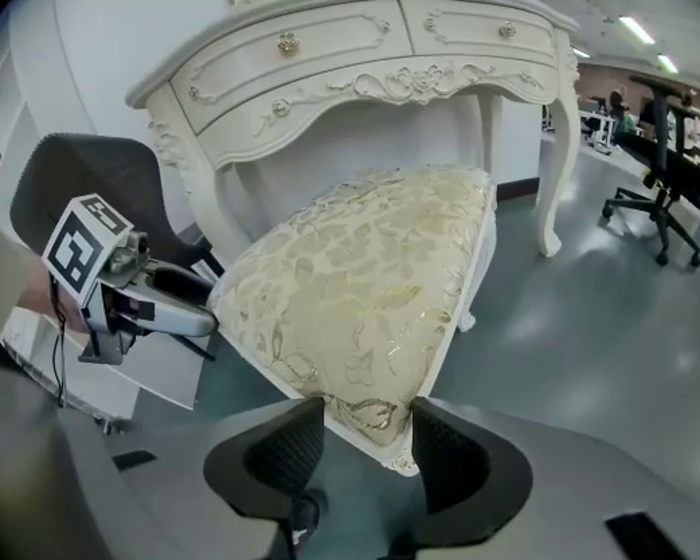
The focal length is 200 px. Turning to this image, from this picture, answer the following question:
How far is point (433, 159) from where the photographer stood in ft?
2.459

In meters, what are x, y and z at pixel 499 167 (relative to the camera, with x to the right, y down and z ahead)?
(0.616, -0.499, 0.680)

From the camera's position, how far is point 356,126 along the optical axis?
65.2 cm

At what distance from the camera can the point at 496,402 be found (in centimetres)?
35.5

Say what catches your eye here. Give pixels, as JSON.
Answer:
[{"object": "black office chair", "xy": [689, 179]}, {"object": "white dressing table", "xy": [348, 61]}]

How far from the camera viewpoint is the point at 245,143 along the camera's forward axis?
297mm

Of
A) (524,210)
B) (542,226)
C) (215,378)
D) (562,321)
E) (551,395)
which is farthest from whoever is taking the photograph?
(524,210)

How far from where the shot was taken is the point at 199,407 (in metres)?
0.587

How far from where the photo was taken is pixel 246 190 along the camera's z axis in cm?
64.9

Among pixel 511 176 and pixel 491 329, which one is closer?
pixel 491 329

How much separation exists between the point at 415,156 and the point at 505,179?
1.695 ft

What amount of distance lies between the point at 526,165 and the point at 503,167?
0.561ft

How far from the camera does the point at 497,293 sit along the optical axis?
0.539 metres

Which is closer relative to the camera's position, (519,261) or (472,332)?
(472,332)

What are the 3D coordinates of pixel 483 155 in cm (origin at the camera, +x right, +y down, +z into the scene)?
(54.6, -54.8, 69.3)

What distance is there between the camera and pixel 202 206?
34.8 cm

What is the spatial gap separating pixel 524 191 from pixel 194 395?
182.3 centimetres

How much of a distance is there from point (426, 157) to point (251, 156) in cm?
70.5
